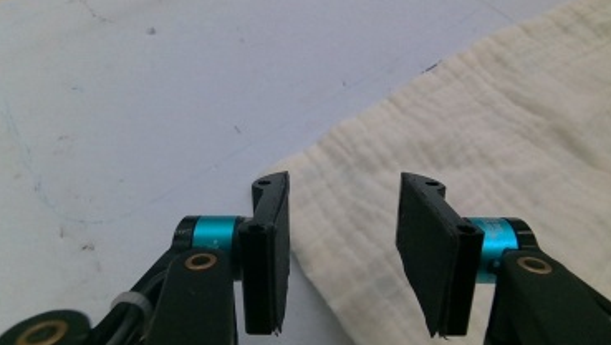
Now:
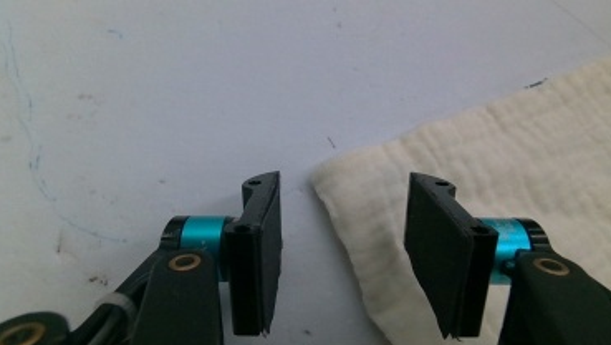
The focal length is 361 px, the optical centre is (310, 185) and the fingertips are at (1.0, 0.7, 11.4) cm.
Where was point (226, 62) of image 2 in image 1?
[160, 92]
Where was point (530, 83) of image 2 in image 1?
[426, 68]
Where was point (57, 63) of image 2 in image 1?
[41, 119]
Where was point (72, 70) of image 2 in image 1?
[51, 122]
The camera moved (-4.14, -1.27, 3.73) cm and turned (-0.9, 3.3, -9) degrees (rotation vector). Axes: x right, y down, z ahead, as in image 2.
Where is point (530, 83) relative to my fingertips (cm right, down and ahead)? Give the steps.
Match in image 1: (426, 68)
Lens distortion: small
Without the rotation = (426, 68) rotated by (0.9, -3.3, 9) degrees = (421, 82)
Shift in x = 421 - 530 = -109 px
Pixels from centre = 421 - 310 = 111 px
Depth = (focal length * move right - pixels from centre * move ahead) / shift = (361 * (-4.14) - 111 * 3.73) / (-109) = (-1494.54 - 414.03) / (-109) = -1908.57 / (-109) = 17.5 cm
Right of the camera ≈ 10.9 cm
Down from the camera ≈ -5.0 cm
Offset = (right, down, depth) - fingertips = (10.9, -5.0, 17.5) - (1.0, 0.7, 11.4) = (9.9, -5.7, 6.1) cm
Between the fingers? no
